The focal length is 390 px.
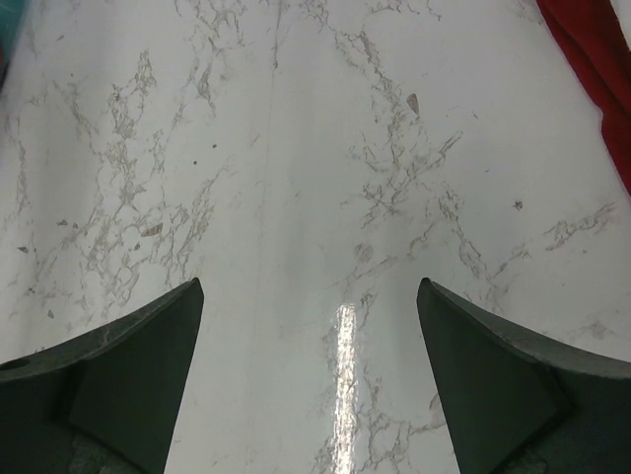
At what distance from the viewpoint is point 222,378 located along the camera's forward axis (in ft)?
0.938

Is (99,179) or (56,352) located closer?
(56,352)

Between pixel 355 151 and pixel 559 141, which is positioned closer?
pixel 559 141

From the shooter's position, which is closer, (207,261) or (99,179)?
(207,261)

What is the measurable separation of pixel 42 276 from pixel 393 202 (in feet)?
1.192

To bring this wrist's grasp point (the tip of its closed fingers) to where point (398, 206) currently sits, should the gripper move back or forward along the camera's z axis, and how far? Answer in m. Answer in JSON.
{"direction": "forward", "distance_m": 0.103}

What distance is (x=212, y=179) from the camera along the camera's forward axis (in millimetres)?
319

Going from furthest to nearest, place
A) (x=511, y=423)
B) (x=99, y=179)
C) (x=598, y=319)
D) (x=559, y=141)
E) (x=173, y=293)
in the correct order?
(x=99, y=179) → (x=559, y=141) → (x=598, y=319) → (x=173, y=293) → (x=511, y=423)

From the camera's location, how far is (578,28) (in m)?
0.210

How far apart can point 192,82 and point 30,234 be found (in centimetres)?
24.7

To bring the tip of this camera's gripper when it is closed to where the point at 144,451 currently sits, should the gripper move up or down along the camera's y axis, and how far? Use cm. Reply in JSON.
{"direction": "down", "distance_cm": 3.5}

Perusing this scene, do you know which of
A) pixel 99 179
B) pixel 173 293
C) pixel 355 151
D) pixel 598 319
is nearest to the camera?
pixel 173 293

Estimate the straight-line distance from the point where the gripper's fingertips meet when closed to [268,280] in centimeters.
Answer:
13.8

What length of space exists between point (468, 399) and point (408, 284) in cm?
14.1

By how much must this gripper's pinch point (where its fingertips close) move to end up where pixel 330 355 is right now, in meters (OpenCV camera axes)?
(0.013, 0.057, 0.106)

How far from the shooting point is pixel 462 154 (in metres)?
0.241

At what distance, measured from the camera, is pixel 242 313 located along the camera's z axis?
0.944ft

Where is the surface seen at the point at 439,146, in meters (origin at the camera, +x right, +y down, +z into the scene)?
(0.081, -0.059, 0.248)

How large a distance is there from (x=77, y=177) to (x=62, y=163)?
3.3cm

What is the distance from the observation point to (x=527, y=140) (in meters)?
0.227

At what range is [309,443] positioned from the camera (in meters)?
0.252

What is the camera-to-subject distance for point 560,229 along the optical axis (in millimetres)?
213

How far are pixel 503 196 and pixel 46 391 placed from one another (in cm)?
23.2

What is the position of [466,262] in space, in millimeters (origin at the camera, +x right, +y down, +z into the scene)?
(92, 15, 230)

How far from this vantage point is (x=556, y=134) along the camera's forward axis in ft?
0.724

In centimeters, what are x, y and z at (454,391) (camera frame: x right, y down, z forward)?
(4.2, 4.6, 11.4)

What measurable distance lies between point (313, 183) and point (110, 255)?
8.23 inches
